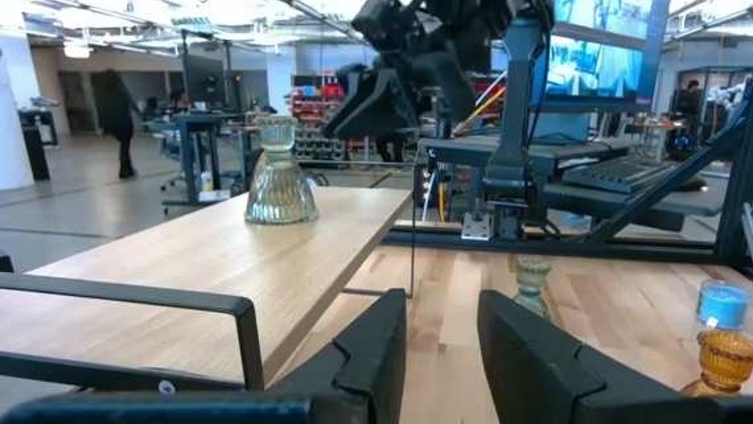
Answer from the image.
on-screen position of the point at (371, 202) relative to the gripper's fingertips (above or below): Above.
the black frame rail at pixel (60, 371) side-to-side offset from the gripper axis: Left: 15.6 centimeters.
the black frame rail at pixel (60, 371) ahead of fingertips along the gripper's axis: 5.1 centimeters.
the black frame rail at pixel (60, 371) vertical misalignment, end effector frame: Down: 6.1 centimeters.
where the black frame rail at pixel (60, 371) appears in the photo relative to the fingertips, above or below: Below.
